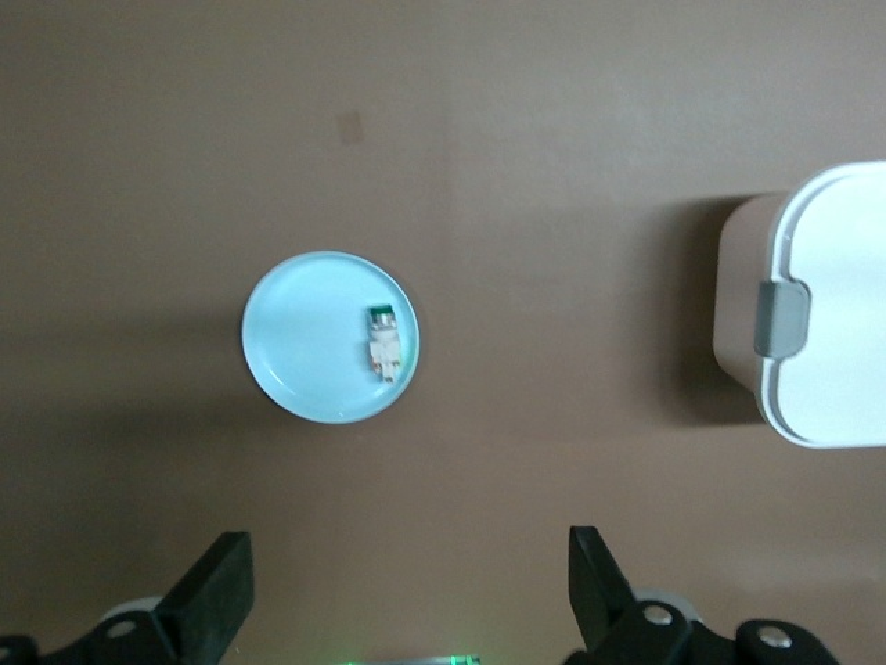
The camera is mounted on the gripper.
Along where the gripper points, the separation between its tips and the light blue plate @ (x=306, y=317) is 41.0 centimetres.
In the gripper frame, the vertical correction needed to align with the light blue plate @ (x=306, y=317) is 4.8 centimetres up.
To reach the light blue plate @ (x=306, y=317), the hand has to go left.
